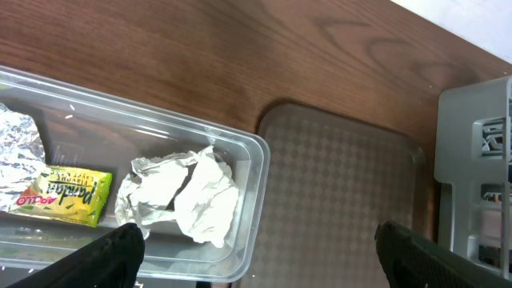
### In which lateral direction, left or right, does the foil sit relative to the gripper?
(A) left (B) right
(A)

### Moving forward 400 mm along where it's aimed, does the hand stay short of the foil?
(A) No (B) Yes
(A)

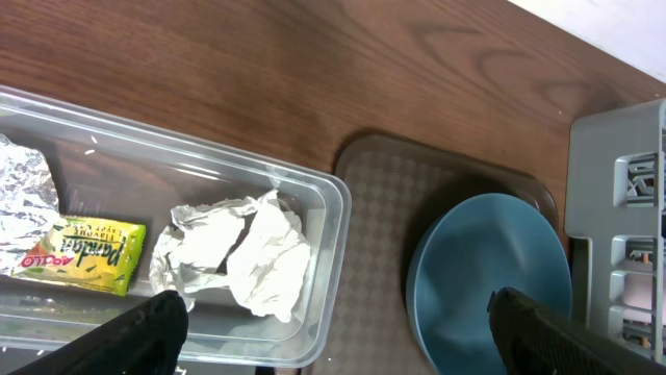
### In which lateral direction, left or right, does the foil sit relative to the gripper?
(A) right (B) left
(B)

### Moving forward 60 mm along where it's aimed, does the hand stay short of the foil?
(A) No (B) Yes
(B)

